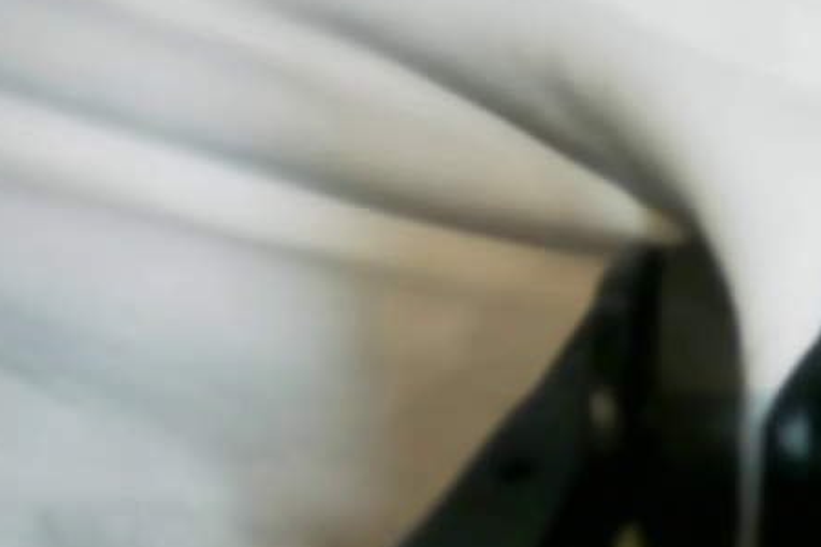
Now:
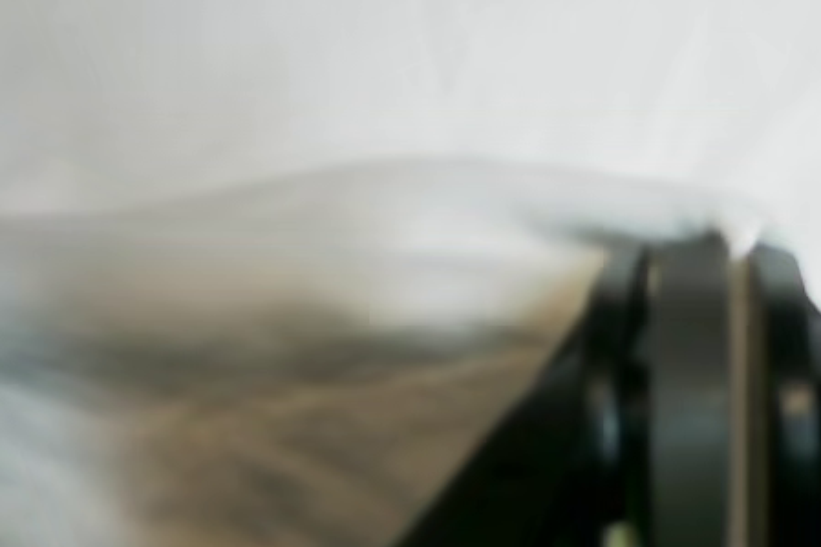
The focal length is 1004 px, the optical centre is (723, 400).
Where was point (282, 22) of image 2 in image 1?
out of view
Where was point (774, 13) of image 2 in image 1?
out of view
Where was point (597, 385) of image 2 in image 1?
on the gripper
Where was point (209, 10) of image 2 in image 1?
out of view
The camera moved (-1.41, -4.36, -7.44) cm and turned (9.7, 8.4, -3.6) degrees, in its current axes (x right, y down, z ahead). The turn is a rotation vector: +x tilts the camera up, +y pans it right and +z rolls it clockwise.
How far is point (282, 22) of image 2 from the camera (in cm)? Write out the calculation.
In image 1: out of view, so can't triangulate
Estimated depth ≈ 22.2 cm
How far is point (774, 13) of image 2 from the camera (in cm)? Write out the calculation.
In image 1: out of view, so can't triangulate
Estimated depth ≈ 21.5 cm
